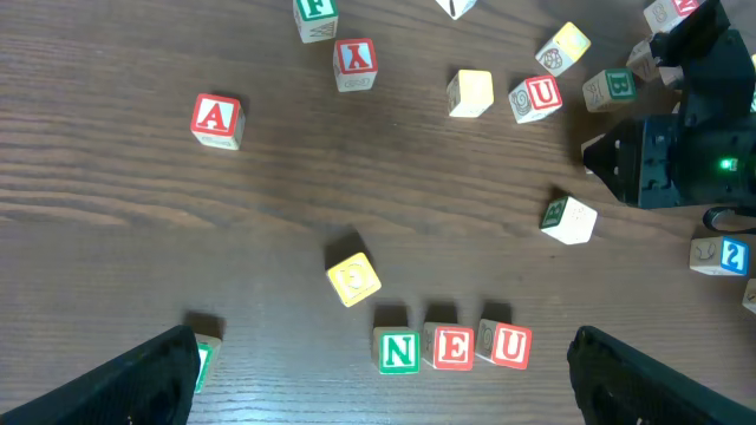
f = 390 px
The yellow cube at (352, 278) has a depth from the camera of 278 mm.
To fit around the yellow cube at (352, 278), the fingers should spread 30 mm.
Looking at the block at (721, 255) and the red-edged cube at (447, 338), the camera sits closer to the red-edged cube.
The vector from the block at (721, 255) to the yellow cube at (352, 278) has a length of 336 mm.
